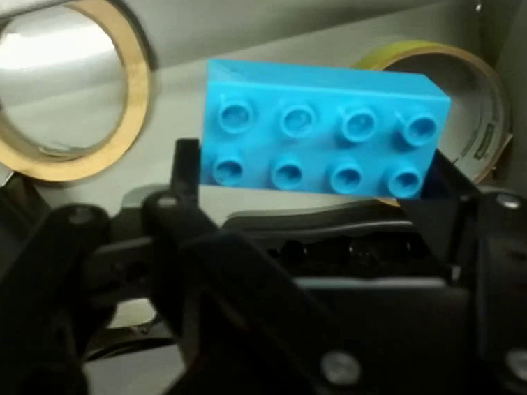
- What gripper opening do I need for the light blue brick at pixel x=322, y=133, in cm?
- 3.7 centimetres
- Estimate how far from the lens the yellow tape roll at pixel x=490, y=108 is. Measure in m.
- 0.256 metres
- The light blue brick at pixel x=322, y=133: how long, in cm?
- 6.7 centimetres
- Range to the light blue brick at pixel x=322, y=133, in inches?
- 5.8 inches
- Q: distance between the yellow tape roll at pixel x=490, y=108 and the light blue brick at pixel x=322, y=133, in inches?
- 6.1 inches
